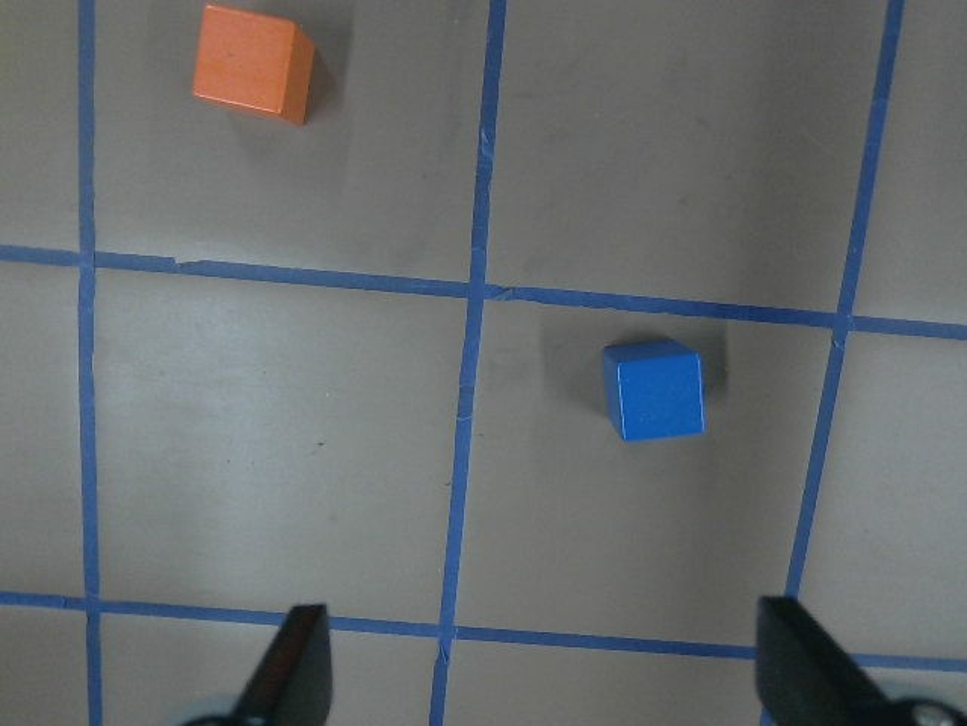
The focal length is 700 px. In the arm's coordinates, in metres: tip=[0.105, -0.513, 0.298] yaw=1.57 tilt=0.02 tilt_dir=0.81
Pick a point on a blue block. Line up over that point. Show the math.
Blue block: at (653, 378)
Where the gripper would land: (499, 395)
Gap right in the picture ≈ 0.088 m
Gap up in the picture ≈ 0.016 m
Picture right, in the arm's axes = (cos(yaw), sin(yaw)) = (cos(1.57), sin(1.57)) = (0.001, 1.000)
Picture up, in the arm's axes = (-sin(yaw), cos(yaw)) = (-1.000, 0.001)
Move = gap right * picture right + gap up * picture up = 0.088 * (0.001, 1.000) + 0.016 * (-1.000, 0.001) = (-0.016, 0.088) m
New position = tip + move = (0.105, -0.513) + (-0.016, 0.088) = (0.089, -0.425) m
Length of the move = sqrt((-0.016)^2 + 0.088^2) = 0.089 m
Lined up to begin with (within 0.02 m)? 0.089 >= 0.02, so no
